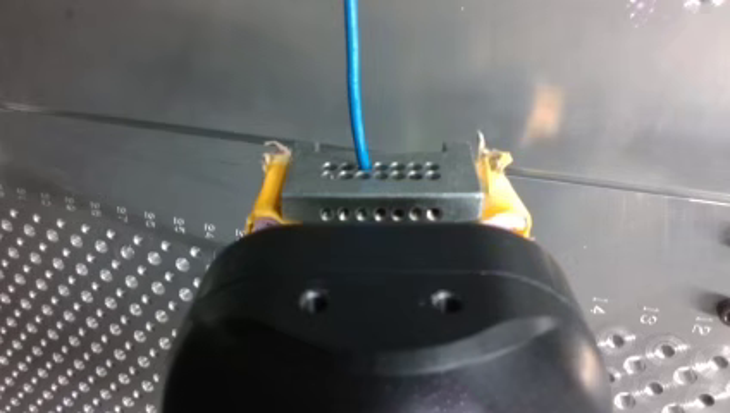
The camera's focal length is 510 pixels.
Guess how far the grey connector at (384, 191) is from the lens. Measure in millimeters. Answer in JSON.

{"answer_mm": 120}

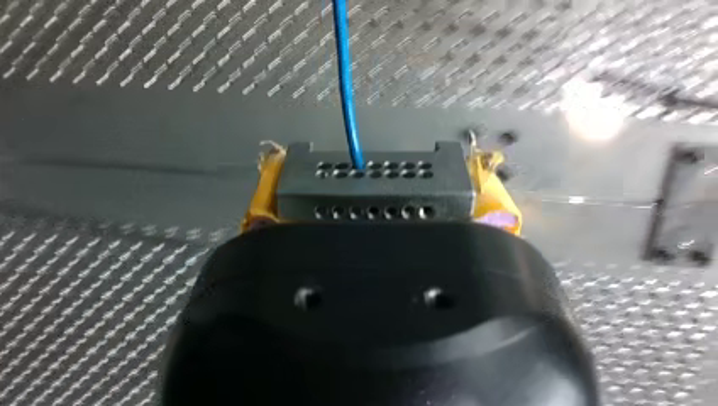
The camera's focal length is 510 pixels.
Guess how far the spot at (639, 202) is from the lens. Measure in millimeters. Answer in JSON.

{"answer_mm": 409}

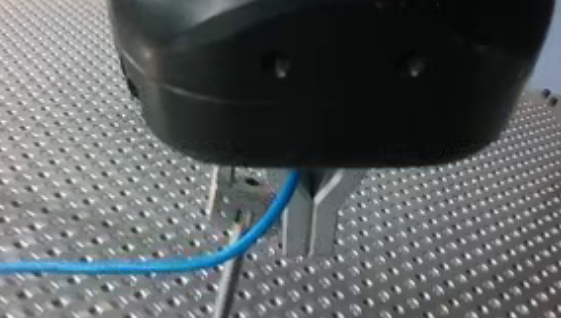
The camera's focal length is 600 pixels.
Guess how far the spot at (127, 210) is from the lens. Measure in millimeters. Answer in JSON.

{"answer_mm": 415}

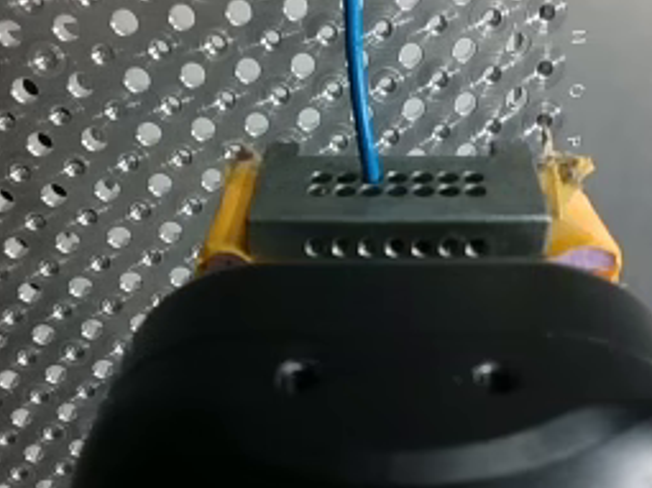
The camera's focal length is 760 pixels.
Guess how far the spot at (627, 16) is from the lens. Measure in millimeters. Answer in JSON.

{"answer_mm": 280}

